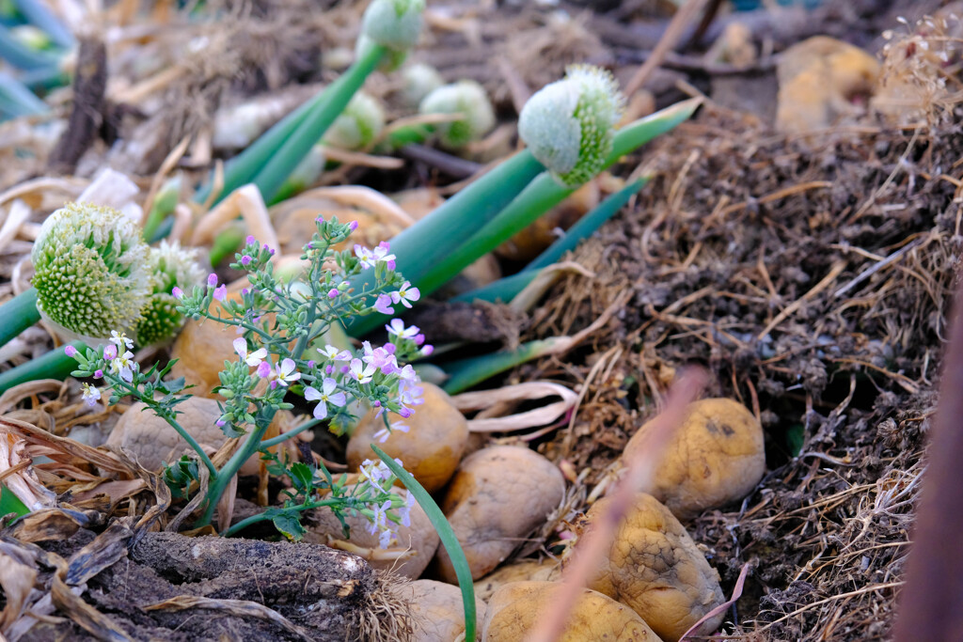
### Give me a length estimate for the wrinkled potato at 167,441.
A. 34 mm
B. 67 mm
B

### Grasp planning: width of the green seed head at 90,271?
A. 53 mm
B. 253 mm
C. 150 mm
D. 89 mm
A

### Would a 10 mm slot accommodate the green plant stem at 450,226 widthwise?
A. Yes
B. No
B

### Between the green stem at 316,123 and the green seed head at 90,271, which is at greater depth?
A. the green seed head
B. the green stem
B

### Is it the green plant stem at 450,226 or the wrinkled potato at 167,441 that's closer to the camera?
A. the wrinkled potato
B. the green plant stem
A

